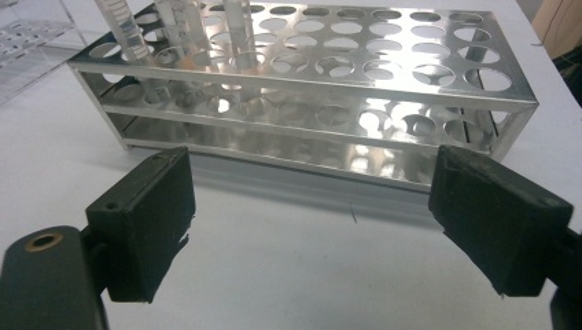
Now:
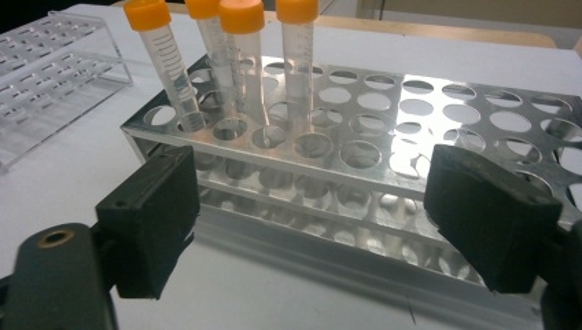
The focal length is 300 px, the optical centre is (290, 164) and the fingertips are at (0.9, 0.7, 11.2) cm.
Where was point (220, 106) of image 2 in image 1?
[165, 39]
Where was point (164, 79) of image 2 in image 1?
[109, 20]
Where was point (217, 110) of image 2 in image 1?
[162, 42]
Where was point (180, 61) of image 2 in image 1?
[126, 6]
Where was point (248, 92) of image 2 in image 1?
[191, 26]
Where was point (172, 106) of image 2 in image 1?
[118, 43]
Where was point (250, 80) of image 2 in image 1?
[191, 17]
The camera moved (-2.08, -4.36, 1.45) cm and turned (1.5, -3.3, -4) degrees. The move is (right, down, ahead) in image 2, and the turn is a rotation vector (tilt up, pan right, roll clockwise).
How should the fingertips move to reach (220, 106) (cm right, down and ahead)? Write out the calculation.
Same point in image 1: (165, 39)
Lens distortion: small
Without the rotation = (165, 39) rotated by (-1.5, 3.3, 4) degrees = (194, 43)
Parallax in y = 43 - 106 = -63 px
Pixels from centre = 43 - 164 = -121 px
Depth = (focal length * move down - pixels from centre * move ahead) / parallax = (300 * (-4.36) - (-121) * 1.45) / (-63) = (-1308 - (-175.45)) / (-63) = -1132.55 / (-63) = 18.0 cm
Right of the camera = (x - centre x) * depth / focal length = (220 - 290) * 18.0 / 300 = -4.2 cm
Down from the camera = (y - centre y) * depth / focal length = (106 - 164) * 18.0 / 300 = -3.5 cm
Offset = (right, down, depth) - fingertips = (-4.2, -3.5, 18.0) - (0.9, 0.7, 11.2) = (-5.1, -4.2, 6.8) cm
Between the fingers? no
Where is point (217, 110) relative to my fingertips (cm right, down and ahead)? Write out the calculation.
Same point in image 1: (162, 42)
Lens distortion: small
Without the rotation = (162, 42) rotated by (-1.5, 3.3, 4) degrees = (191, 46)
Parallax in y = 46 - 110 = -64 px
Pixels from centre = 46 - 164 = -118 px
Depth = (focal length * move down - pixels from centre * move ahead) / parallax = (300 * (-4.36) - (-118) * 1.45) / (-64) = (-1308 - (-171.1)) / (-64) = -1136.9 / (-64) = 17.8 cm
Right of the camera = (x - centre x) * depth / focal length = (217 - 290) * 17.8 / 300 = -4.3 cm
Down from the camera = (y - centre y) * depth / focal length = (110 - 164) * 17.8 / 300 = -3.2 cm
Offset = (right, down, depth) - fingertips = (-4.3, -3.2, 17.8) - (0.9, 0.7, 11.2) = (-5.2, -3.9, 6.6) cm
Between the fingers? no
